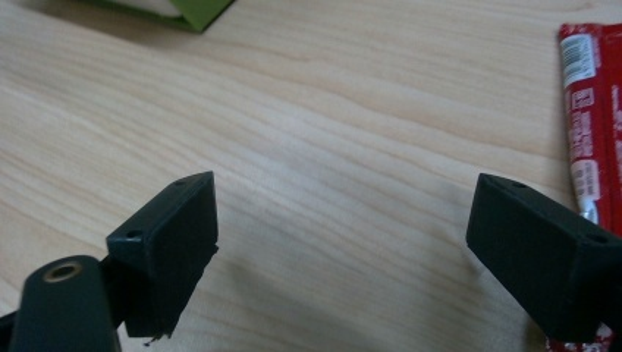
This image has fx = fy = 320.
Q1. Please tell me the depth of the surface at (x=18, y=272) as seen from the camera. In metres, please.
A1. around 0.110 m

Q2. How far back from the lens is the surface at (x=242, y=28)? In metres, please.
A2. around 0.175 m

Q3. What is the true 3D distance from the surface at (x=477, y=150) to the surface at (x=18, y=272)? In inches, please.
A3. around 6.8 in

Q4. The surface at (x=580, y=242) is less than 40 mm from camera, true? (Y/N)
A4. N

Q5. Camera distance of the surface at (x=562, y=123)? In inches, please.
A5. around 5.0 in

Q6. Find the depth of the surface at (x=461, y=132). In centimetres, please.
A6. around 12.9 cm

